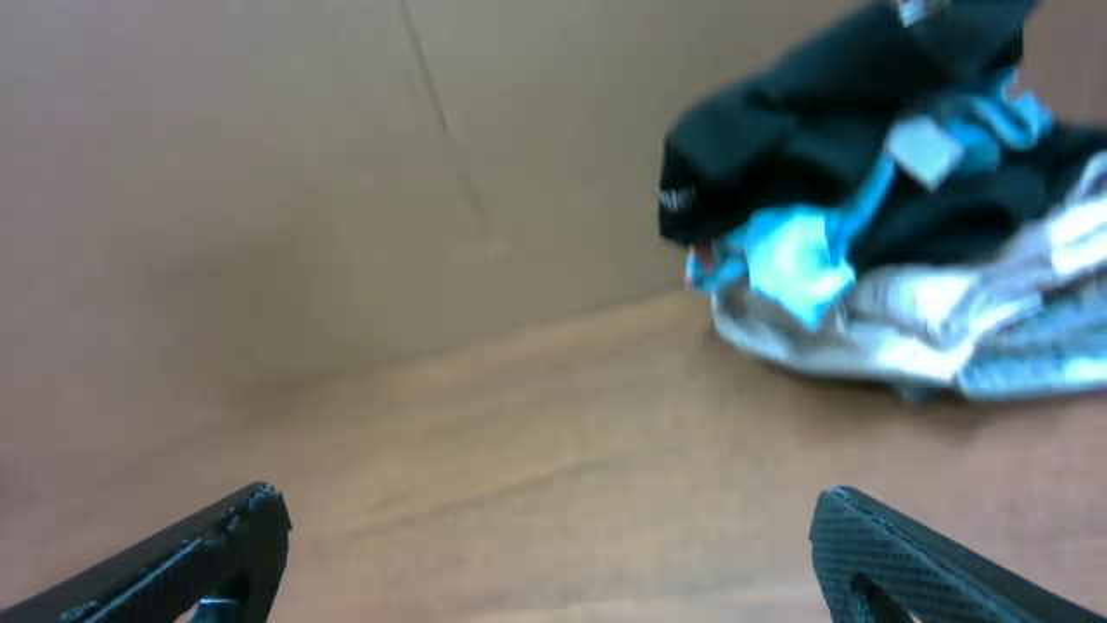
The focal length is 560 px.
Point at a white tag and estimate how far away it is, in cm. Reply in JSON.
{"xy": [927, 153], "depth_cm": 35.2}
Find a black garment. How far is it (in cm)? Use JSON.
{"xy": [774, 146], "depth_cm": 35.9}
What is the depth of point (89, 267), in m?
0.644
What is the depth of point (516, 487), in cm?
40.9
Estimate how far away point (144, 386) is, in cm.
72.8
